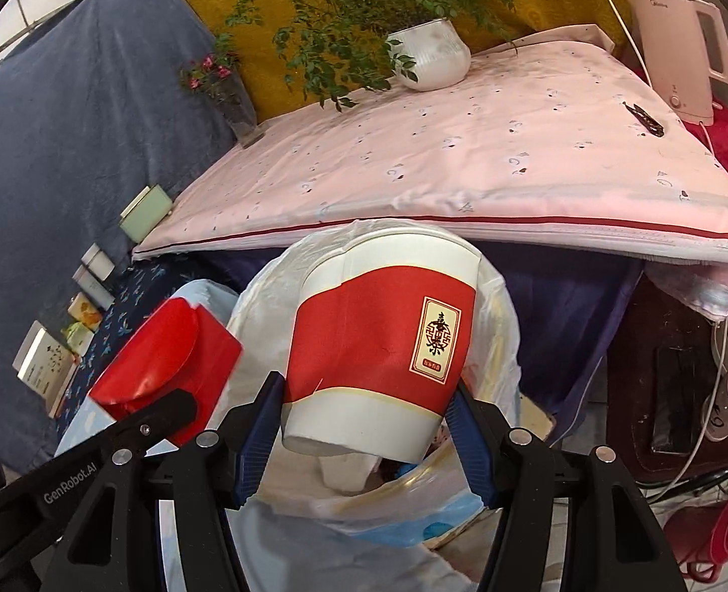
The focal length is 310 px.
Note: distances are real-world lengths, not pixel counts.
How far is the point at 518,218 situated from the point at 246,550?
0.991ft

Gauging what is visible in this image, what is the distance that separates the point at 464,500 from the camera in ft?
0.670

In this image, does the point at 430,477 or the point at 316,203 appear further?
the point at 316,203

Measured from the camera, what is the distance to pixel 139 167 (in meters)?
0.852

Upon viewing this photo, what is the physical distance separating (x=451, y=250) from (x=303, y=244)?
212 mm

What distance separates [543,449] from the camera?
0.066 metres

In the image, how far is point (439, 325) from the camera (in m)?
0.102

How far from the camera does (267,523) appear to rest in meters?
0.160

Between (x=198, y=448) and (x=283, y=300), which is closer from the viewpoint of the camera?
(x=198, y=448)

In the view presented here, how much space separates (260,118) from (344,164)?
98.2 cm

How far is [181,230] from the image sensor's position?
1.825ft

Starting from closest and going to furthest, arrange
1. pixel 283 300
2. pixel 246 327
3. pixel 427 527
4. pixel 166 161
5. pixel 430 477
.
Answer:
pixel 430 477 < pixel 427 527 < pixel 246 327 < pixel 283 300 < pixel 166 161

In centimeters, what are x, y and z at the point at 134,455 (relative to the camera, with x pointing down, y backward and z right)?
(4.4, -6.1, -6.4)

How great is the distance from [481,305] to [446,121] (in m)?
0.291

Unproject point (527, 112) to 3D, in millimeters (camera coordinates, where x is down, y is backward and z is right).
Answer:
(-223, -292, 198)

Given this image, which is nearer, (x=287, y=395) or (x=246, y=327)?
(x=287, y=395)

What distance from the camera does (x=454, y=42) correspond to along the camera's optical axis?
41.6 cm

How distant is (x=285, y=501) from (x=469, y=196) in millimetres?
244

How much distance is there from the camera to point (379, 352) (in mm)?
97

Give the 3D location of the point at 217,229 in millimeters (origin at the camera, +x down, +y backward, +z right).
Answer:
(-105, -448, -231)

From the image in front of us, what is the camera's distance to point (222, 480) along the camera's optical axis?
6.3cm

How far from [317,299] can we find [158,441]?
0.345ft

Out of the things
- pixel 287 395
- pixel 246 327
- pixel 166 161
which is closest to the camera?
pixel 287 395
